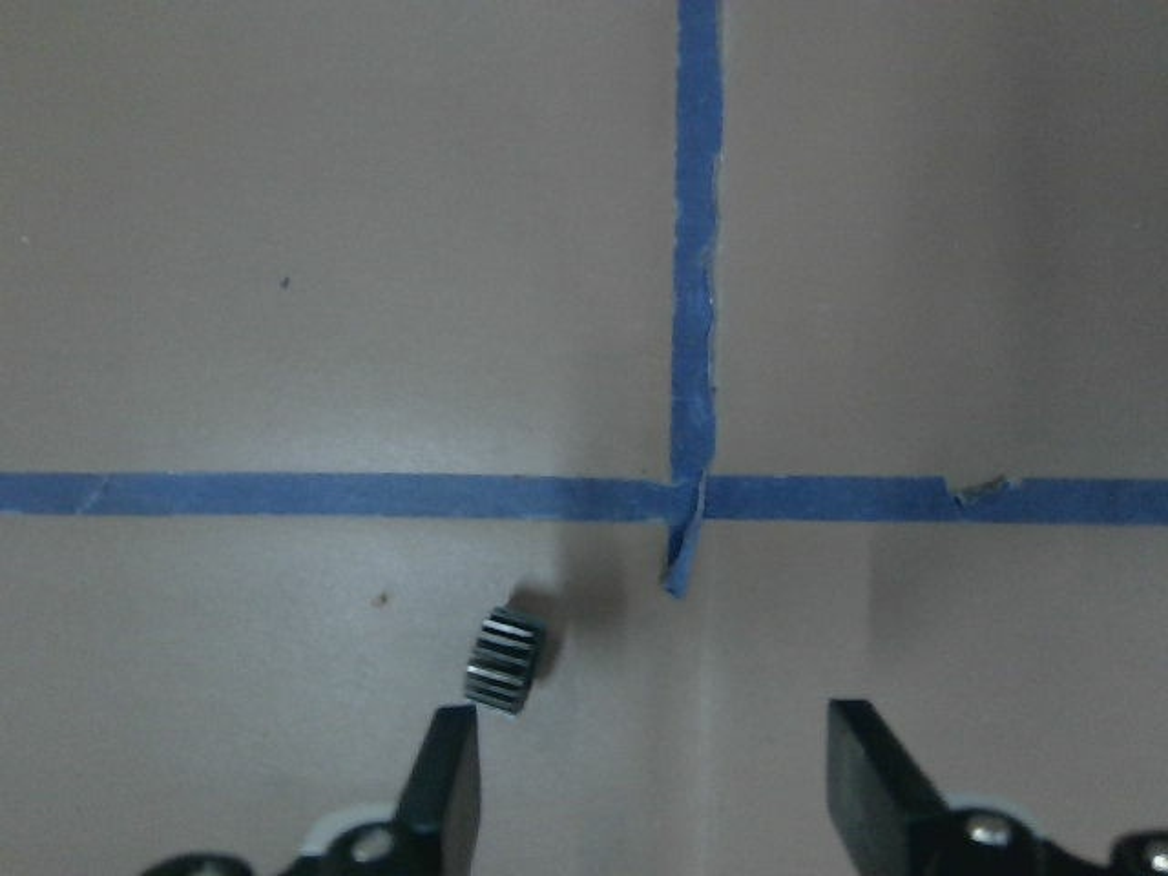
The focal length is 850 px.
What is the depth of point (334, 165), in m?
0.190
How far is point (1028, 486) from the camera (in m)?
0.185
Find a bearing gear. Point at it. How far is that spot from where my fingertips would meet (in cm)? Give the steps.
Where the fingertips would meet: at (650, 743), depth ≈ 16.0 cm
Bearing gear: at (508, 656), depth ≈ 18.4 cm
Forward = object depth − fingertip depth = 18.4 − 16.0 = 2.4 cm
Right of the fingertips ≈ -2.9 cm
Down from the fingertips ≈ -1.0 cm
Distance = √(forward² + right² + down²) = √(2.4² + (-2.9)² + (-1.0)²) = 3.9 cm
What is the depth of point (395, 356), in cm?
19.3
